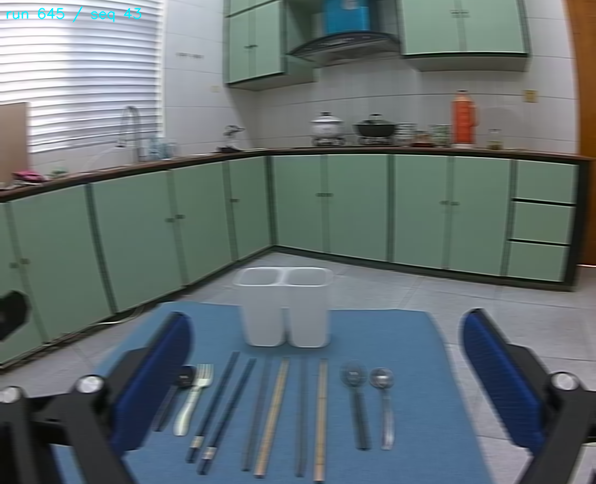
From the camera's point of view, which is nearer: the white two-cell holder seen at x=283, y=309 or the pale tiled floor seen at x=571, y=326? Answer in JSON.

{"answer": "white two-cell holder"}

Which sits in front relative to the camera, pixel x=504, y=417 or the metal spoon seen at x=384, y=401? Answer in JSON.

{"answer": "pixel x=504, y=417"}

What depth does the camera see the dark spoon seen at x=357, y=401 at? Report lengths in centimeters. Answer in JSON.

{"answer_cm": 41.2}

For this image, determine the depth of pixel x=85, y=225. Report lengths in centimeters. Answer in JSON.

{"answer_cm": 136.3}

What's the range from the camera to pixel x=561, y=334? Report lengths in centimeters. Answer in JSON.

{"answer_cm": 114.2}

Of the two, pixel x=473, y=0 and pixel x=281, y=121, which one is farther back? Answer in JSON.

{"answer": "pixel x=281, y=121"}

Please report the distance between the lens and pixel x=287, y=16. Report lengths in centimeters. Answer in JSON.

{"answer_cm": 215.5}

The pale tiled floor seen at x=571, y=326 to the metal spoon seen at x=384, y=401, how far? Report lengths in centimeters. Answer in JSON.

{"answer_cm": 144.4}

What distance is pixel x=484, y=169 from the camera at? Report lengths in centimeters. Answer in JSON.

{"answer_cm": 158.4}

